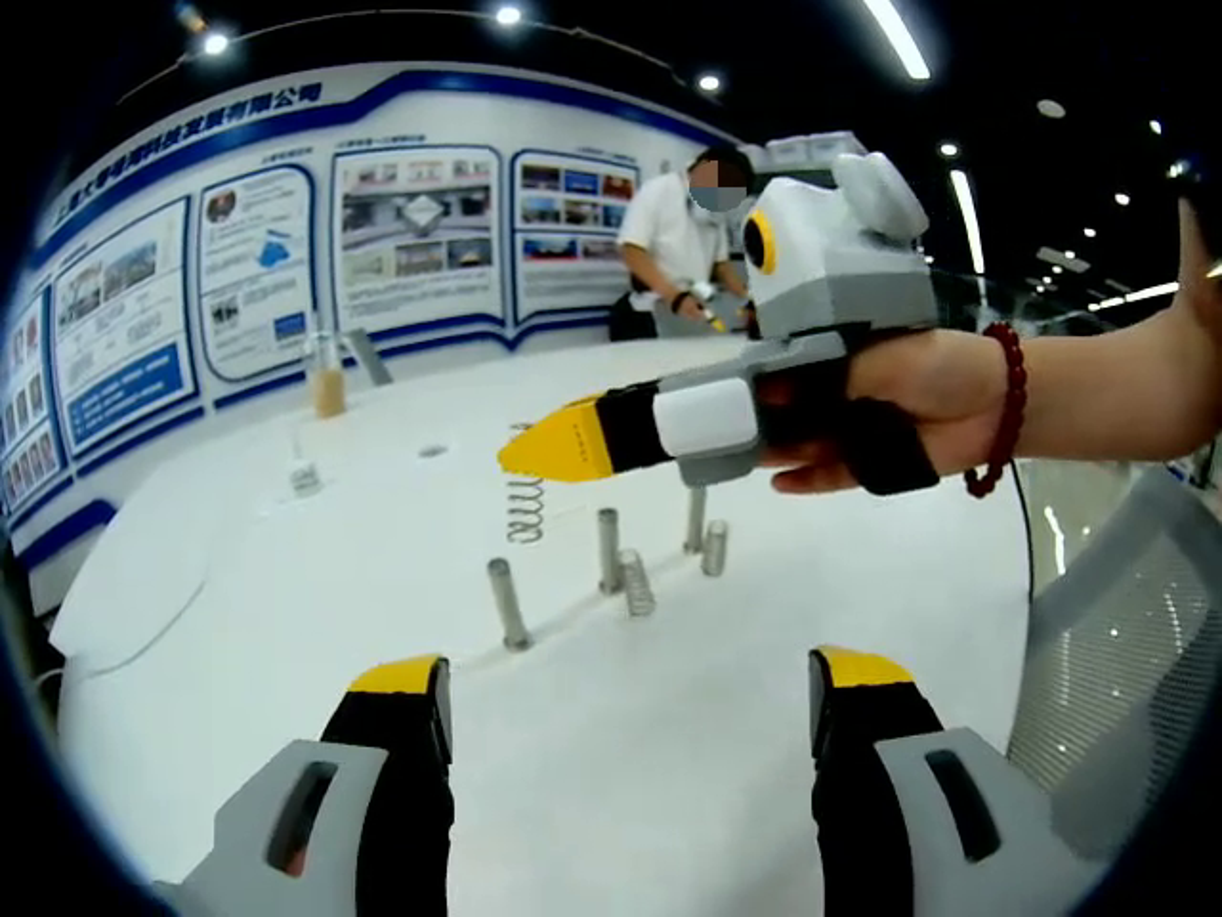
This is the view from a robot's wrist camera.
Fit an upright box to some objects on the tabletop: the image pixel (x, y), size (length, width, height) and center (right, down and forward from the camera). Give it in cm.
metal rod: [516, 637]; [1.2, 0.8, 5.7]; [-5.3, 8.0, 19.7] cm

